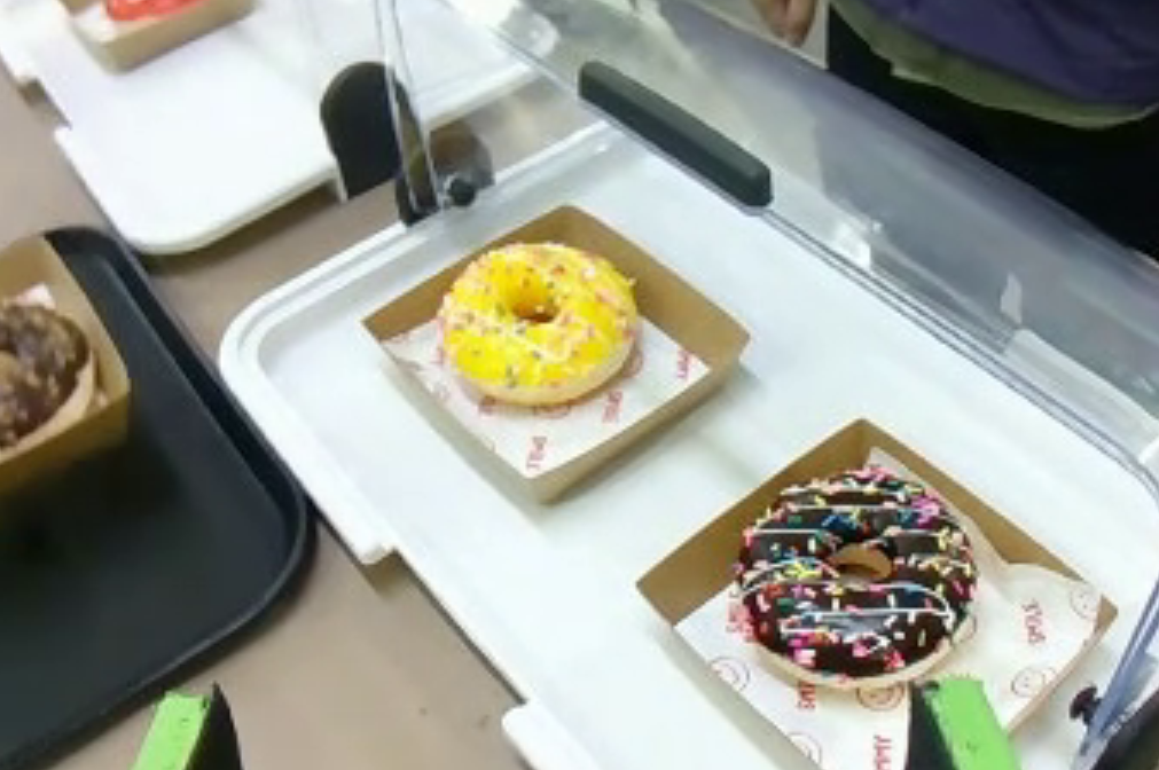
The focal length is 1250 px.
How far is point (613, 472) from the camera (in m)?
0.56
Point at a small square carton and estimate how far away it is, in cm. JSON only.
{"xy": [668, 304], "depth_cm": 60.5}
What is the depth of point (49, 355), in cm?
52.8
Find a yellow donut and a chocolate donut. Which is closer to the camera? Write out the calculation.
Yellow donut: at (538, 314), depth ≈ 59.9 cm
Chocolate donut: at (851, 572), depth ≈ 46.5 cm
Depths: 46.5 < 59.9
Answer: chocolate donut
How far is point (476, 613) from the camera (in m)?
0.50
